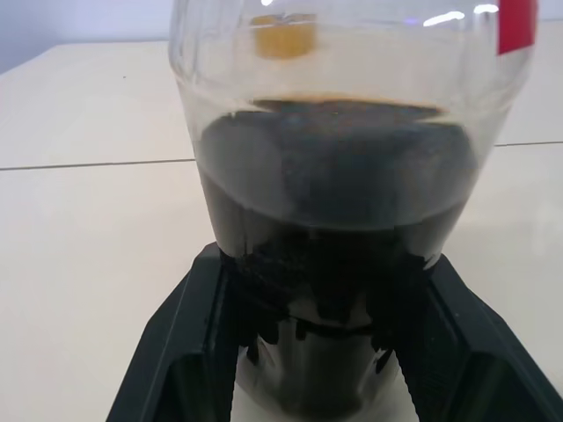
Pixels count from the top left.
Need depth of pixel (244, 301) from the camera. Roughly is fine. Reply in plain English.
Its depth is about 7cm.
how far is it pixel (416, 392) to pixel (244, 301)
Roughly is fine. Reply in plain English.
Looks like 4cm.
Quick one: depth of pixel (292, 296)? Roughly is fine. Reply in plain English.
Its depth is about 6cm.
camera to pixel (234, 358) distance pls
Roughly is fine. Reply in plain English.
I'd say 7cm.
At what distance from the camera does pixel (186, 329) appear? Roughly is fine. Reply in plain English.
Pixel (186, 329) sits about 6cm away.
